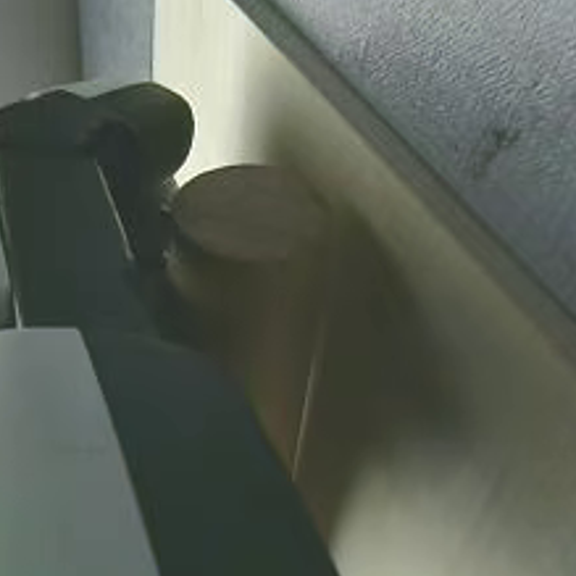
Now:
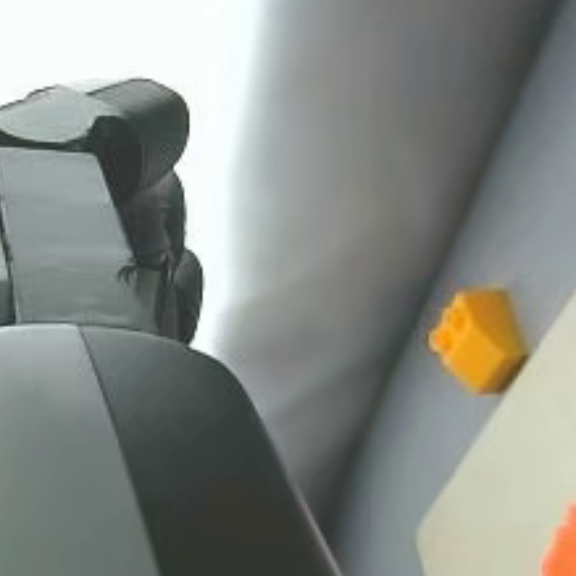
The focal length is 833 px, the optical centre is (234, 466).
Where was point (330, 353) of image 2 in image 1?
hidden
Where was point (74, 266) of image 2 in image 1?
moved
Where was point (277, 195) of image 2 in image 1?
out of view
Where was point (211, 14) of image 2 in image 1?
out of view
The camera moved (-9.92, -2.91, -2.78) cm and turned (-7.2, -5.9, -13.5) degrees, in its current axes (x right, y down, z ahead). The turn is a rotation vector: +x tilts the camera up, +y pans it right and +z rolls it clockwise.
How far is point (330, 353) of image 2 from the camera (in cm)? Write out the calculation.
Same point in image 1: hidden, so can't triangulate
Depth ~ 43.4 cm
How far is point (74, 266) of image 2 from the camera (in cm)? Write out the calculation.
Same point in image 1: it moved, so can't triangulate
Depth ~ 10.0 cm
